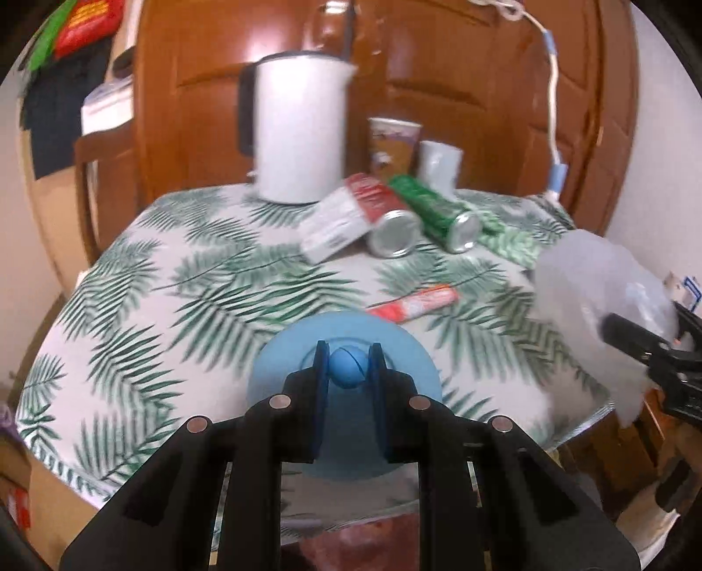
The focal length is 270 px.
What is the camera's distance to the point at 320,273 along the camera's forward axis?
0.254 metres

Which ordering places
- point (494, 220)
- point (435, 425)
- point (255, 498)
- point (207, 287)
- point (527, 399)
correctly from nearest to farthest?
point (255, 498)
point (435, 425)
point (527, 399)
point (207, 287)
point (494, 220)

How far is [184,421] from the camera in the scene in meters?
0.129

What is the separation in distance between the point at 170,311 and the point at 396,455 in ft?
0.709

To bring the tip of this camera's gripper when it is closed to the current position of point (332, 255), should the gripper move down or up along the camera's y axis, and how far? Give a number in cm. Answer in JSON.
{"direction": "up", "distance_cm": 7.0}

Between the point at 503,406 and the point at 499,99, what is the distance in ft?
2.015

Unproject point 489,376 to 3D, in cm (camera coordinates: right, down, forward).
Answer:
(10.4, 6.4, 17.4)

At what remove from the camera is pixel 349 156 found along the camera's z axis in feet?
1.551

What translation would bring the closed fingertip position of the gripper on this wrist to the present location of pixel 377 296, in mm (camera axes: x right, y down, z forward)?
(25, -29, 105)

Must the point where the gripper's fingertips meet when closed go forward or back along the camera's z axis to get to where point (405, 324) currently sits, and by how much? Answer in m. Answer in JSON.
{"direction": "forward", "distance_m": 0.081}

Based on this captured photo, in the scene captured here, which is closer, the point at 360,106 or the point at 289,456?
the point at 289,456

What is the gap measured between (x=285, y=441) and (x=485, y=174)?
2.173 ft

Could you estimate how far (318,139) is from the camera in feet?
1.085

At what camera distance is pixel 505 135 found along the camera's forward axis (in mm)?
481

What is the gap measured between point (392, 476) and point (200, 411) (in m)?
0.119

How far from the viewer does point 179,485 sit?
41mm

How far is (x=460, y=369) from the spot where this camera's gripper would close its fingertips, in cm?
9.6

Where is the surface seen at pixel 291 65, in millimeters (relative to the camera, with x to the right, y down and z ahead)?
(-75, -287, 254)

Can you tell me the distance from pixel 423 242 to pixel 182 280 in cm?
27.4

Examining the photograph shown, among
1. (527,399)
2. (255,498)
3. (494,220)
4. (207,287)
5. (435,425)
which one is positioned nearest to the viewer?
(255,498)

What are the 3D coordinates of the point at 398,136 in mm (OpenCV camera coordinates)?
(79, -245, 381)

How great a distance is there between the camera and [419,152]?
461mm

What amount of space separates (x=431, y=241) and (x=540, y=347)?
18.3 cm

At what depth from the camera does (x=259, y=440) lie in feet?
0.195

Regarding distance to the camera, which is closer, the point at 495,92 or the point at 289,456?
the point at 289,456

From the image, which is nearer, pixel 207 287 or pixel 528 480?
pixel 528 480

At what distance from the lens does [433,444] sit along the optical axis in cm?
5.9
